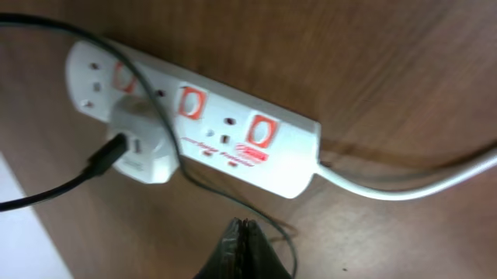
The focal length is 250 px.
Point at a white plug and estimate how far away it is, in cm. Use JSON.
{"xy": [147, 163], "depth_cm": 18.1}
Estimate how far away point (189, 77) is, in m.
0.183
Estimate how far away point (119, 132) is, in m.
0.166
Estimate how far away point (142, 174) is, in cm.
19.2
